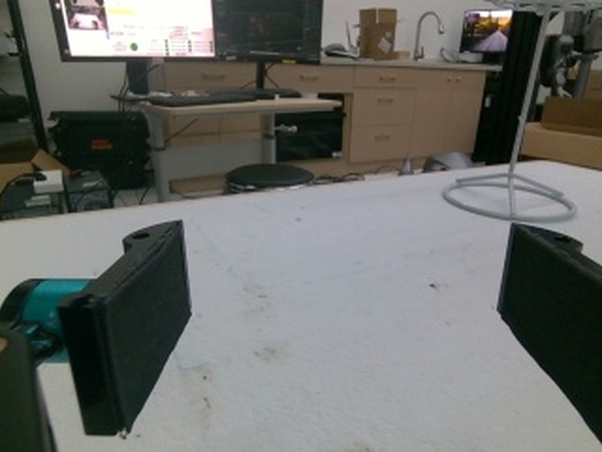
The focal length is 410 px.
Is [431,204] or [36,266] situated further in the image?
[431,204]

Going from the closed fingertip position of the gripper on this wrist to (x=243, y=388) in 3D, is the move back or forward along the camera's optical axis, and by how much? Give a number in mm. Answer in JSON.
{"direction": "forward", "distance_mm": 76}

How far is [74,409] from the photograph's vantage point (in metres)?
0.175

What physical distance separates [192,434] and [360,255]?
7.59 inches

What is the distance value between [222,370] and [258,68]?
202.7cm

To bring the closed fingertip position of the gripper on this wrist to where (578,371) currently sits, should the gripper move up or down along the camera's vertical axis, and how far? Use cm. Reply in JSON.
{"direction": "down", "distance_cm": 2.0}

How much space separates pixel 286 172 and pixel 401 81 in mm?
1712

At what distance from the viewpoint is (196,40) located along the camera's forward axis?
1699 mm

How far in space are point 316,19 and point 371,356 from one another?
6.610 ft

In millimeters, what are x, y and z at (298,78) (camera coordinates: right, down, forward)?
(-18, -945, 2612)

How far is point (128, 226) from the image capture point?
1.218 feet

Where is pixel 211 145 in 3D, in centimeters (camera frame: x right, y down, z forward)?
(-44.1, -39.5, 202.1)

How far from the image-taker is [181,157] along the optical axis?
1.943 metres

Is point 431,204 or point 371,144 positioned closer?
point 431,204

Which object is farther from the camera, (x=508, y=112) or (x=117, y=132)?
(x=508, y=112)

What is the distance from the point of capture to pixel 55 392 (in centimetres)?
18.4

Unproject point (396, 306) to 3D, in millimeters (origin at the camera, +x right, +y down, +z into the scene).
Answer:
(60, 50, 256)

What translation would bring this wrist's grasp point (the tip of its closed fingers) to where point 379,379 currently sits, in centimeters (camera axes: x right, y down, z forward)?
(2.7, 6.6, 8.2)

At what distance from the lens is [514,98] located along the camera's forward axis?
2.486 meters

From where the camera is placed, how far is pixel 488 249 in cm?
33.8

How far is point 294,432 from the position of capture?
16.7 cm

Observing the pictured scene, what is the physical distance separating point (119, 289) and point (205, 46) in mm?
1878

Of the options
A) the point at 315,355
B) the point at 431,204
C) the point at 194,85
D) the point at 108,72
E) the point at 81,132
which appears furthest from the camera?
the point at 108,72

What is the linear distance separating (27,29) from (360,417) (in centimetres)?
308.5

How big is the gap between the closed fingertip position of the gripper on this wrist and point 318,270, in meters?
0.188

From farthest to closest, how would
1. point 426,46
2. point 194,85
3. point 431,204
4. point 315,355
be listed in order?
point 426,46 > point 194,85 > point 431,204 > point 315,355

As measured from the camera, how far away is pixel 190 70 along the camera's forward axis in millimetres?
2416
